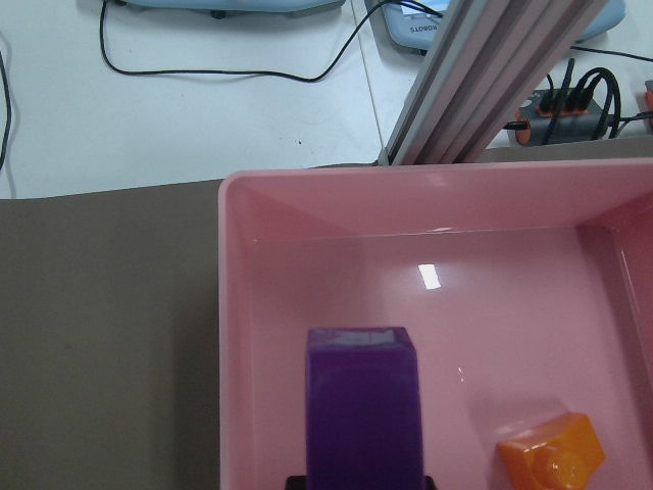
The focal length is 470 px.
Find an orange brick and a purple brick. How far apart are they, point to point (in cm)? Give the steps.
Orange brick: pixel (552, 459), depth ≈ 29.6 cm
Purple brick: pixel (363, 402), depth ≈ 13.1 cm
Gap in the image plane ≈ 15.9 cm
Depth gap = 29.6 − 13.1 = 16.5 cm
Straight-line distance = √(gap in the image plane² + depth gap²) = √(15.9² + 16.5²) = 22.9 cm
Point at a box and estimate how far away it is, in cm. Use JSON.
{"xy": [234, 338], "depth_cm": 26.5}
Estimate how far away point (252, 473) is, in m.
0.310
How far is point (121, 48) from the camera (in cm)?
53.1
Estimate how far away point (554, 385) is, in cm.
35.3
